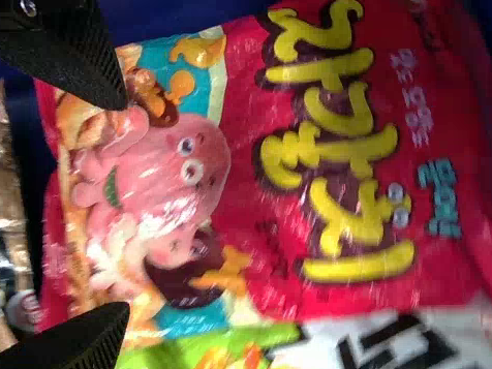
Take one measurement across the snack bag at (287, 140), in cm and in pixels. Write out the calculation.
Real span ≈ 13.6 cm
Endpoints: (268, 11), (313, 316)
Span in pixels = √((313 − 268)² + (316 − 11)²) = 308 px
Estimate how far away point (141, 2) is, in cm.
20.8
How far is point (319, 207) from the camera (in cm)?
16.2
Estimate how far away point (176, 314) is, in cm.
18.5
